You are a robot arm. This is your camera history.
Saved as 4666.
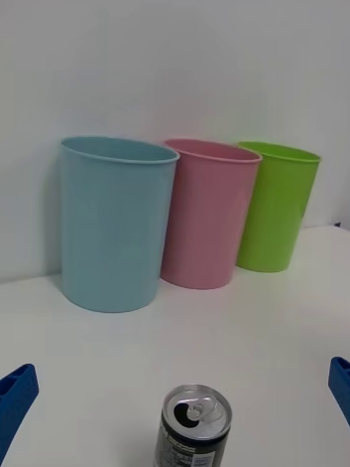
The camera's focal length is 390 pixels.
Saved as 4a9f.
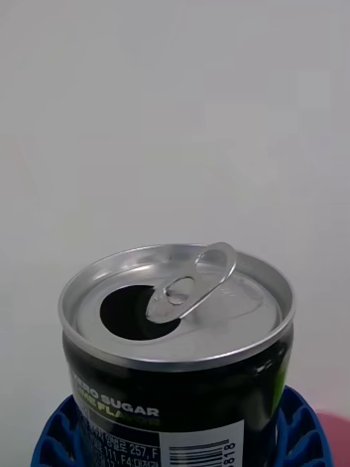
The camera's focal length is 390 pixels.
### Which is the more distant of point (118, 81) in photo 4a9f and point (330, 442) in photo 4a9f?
I'd go with point (330, 442) in photo 4a9f.

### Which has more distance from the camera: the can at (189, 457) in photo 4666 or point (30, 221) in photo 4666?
Point (30, 221) in photo 4666, I'd say.

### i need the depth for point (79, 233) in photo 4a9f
It's 25.3 centimeters away.

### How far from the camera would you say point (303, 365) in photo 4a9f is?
About 36.1 centimeters from the camera.

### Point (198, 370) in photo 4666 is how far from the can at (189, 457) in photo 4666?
About 21.2 centimeters.

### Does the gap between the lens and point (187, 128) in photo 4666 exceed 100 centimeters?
no

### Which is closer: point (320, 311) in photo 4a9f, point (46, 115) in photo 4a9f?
It's point (46, 115) in photo 4a9f.

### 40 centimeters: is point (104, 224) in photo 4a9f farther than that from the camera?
no

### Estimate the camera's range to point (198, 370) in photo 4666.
47.4 centimeters or so.

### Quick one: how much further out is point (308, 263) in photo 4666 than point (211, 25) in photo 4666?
Estimated 16.7 centimeters.

